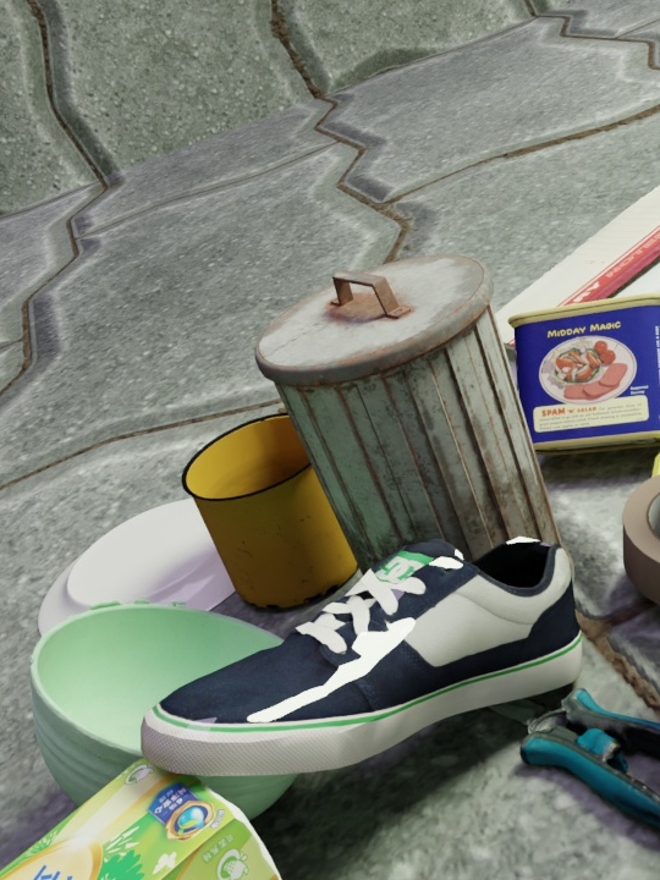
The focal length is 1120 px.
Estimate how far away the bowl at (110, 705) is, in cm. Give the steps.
Endpoints: (37, 643), (279, 643)
Actual size: about 12.3 cm
Size in the image = 279 - 37 = 242 px
Depth = focal length * actual size / size in the image = 1120 * 12.3 / 242 = 56.9 cm
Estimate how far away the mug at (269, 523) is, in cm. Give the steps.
Endpoints: (227, 431), (307, 603)
Actual size: about 12.7 cm
Size in the image = sqrt((307 - 227)^2 + (603 - 431)^2) = 190 px
Depth = focal length * actual size / size in the image = 1120 * 12.7 / 190 = 74.9 cm
